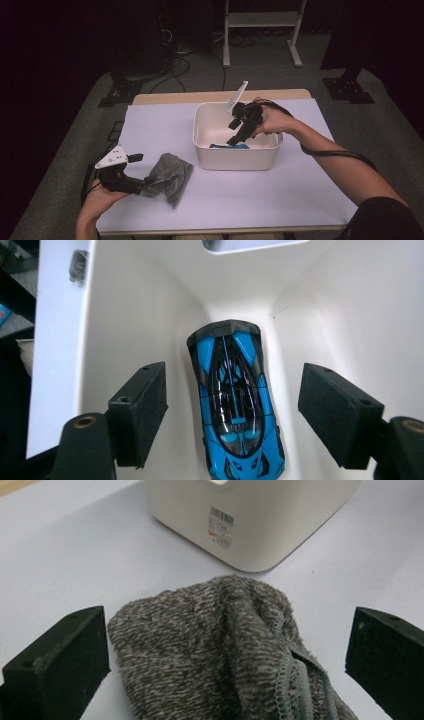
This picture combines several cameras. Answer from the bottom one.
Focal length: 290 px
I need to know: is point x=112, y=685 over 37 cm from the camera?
nope
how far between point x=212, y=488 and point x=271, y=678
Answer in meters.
Somewhere around 0.169 m.
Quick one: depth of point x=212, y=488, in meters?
I'd say 0.231 m.
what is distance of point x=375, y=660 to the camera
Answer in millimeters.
Roughly 89 mm.
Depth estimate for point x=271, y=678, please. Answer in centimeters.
I'd estimate 11.9 cm.
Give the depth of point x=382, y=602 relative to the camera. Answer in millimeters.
The camera is 271 mm from point x=382, y=602.
